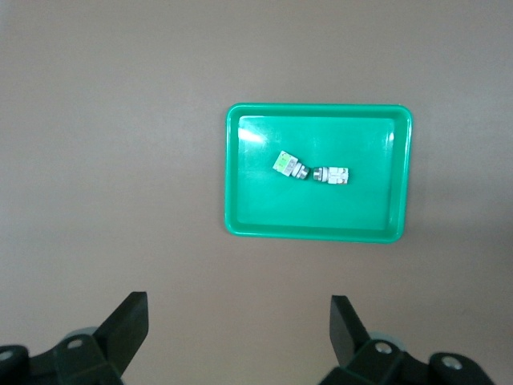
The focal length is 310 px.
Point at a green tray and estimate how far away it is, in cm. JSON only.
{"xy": [365, 138], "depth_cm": 58.1}
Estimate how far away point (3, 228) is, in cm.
68.2
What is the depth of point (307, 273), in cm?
62.8
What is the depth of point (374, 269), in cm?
61.3
